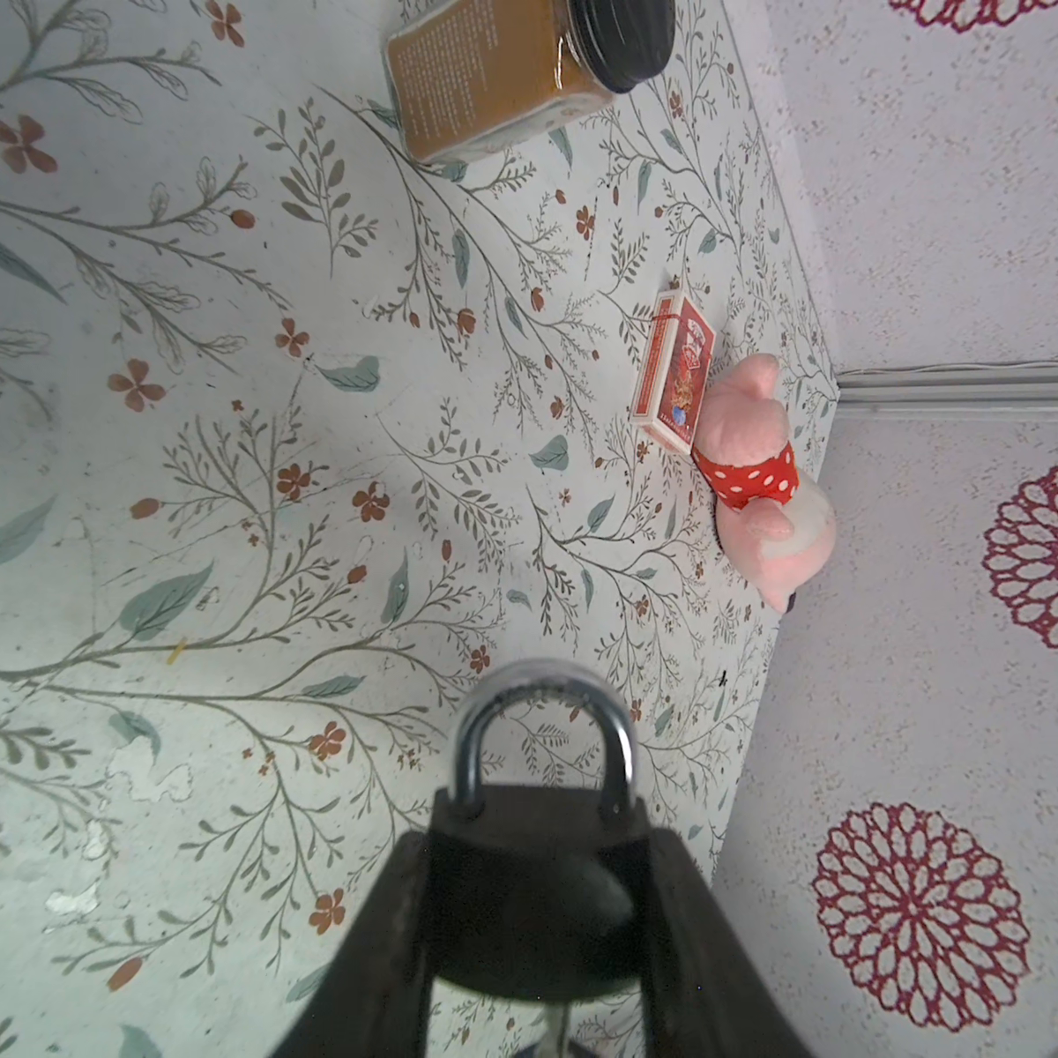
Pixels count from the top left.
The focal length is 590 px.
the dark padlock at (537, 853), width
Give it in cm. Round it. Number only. 3
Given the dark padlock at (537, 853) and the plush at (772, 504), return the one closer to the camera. dark padlock
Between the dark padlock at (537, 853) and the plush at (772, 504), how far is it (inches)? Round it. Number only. 16
